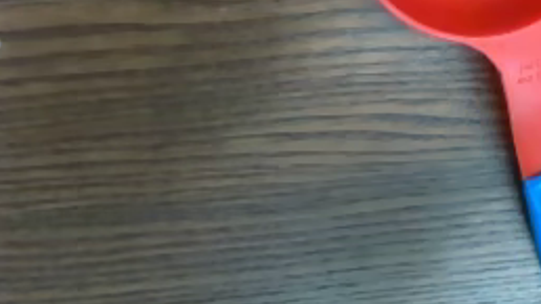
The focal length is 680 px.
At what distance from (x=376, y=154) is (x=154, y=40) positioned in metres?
0.068

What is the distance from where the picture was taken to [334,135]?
0.195m

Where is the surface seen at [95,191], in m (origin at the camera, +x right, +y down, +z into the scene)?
(-0.048, 0.011, 0.209)

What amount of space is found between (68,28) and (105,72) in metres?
0.015

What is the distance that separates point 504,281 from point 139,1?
0.438ft

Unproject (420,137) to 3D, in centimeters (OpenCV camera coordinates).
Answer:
(4.3, -0.4, 19.2)

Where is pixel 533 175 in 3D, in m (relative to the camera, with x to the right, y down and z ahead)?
(0.070, 0.006, 0.173)

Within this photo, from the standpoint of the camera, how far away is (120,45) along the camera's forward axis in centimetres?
19.3

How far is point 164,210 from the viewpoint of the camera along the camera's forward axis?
0.208 meters

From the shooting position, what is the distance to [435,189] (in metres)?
0.196

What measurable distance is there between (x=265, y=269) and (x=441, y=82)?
7.7 centimetres

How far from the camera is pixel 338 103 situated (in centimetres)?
19.1

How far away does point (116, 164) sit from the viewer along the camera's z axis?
205 millimetres

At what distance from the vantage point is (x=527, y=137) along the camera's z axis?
0.167 m

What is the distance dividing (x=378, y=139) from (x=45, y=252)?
0.336 feet

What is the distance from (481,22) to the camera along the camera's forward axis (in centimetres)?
15.7

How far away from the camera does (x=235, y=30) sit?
0.188 metres

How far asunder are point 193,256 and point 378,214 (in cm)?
5.6
